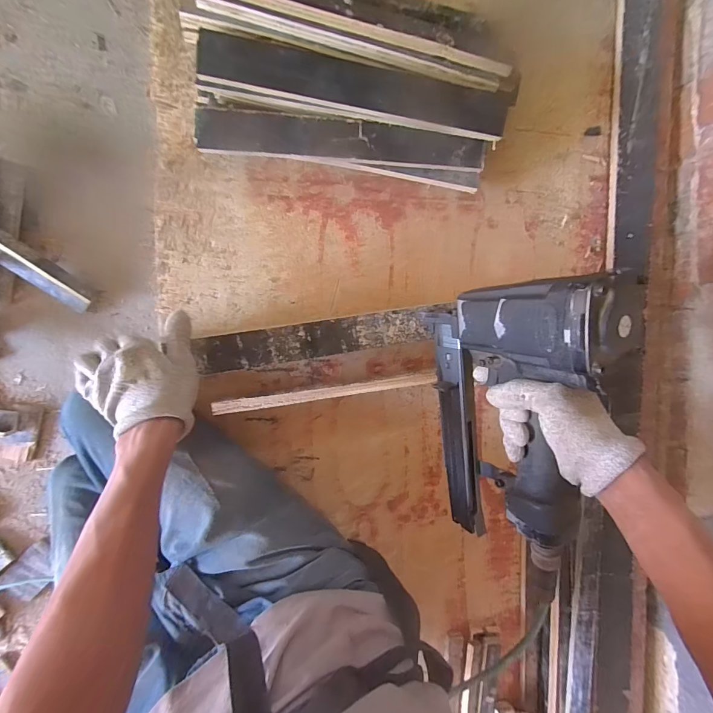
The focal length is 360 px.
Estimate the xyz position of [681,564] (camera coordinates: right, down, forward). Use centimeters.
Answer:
(24.9, 15.9, 27.9)

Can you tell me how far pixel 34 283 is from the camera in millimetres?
991

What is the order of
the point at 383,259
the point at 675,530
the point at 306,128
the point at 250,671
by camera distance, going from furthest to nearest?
1. the point at 383,259
2. the point at 306,128
3. the point at 250,671
4. the point at 675,530

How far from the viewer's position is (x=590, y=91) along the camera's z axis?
55.7 centimetres

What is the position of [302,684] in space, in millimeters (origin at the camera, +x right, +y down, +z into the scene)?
(-49, 298, 332)

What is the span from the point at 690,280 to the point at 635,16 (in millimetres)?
408

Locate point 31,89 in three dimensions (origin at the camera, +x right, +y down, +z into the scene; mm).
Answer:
(-846, -695, 949)

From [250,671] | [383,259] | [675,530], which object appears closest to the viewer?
[675,530]

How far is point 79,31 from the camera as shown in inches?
38.22

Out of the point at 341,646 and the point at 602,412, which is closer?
the point at 602,412

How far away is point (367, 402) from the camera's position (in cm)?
54.8

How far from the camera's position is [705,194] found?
56.2 cm

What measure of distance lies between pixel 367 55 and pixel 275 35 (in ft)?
0.362

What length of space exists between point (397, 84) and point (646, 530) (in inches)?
20.54

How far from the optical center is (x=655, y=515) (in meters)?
0.286

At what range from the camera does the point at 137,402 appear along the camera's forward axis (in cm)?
37.0

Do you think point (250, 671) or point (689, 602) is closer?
point (689, 602)

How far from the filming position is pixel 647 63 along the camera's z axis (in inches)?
21.60

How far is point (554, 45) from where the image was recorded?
0.552m

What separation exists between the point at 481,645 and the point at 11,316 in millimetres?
1399

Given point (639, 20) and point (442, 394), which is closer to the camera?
point (442, 394)

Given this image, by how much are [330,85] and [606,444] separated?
468 mm

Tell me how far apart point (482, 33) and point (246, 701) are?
807mm
